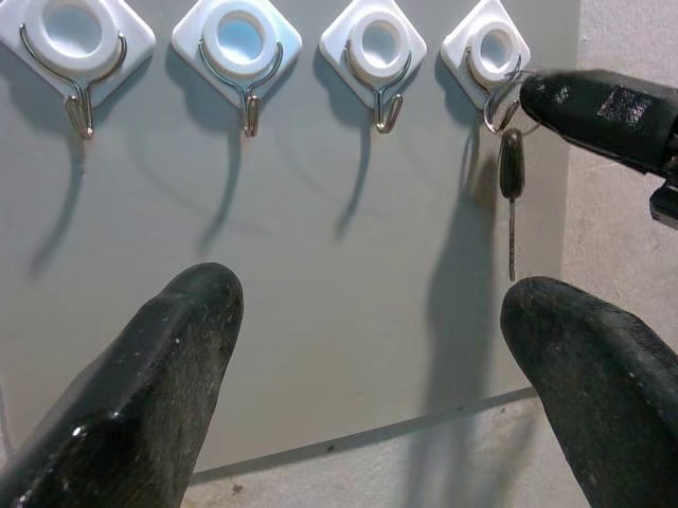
How far away from the viewer does pixel (x=373, y=227) sit? Roughly is fine. Use a full sentence.
Answer: From where the picture was taken, pixel (x=373, y=227) is about 21 cm away.
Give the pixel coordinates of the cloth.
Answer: I don't see any cloth in this image.
Give a pixel on a key, and its distance along the optical axis in cm.
Answer: (x=512, y=191), 23 cm
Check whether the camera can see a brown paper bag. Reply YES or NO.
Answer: NO
